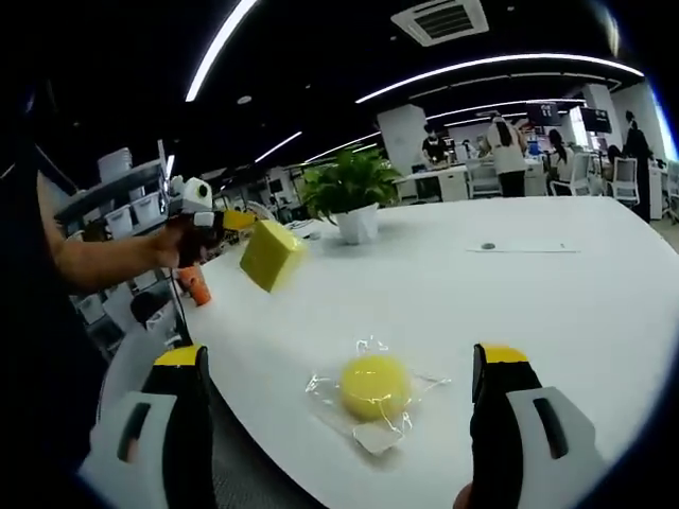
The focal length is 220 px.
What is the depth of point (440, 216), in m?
0.83
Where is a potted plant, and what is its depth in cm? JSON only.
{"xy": [347, 188], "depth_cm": 68.4}
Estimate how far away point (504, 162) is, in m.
1.86
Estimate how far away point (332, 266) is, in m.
0.68
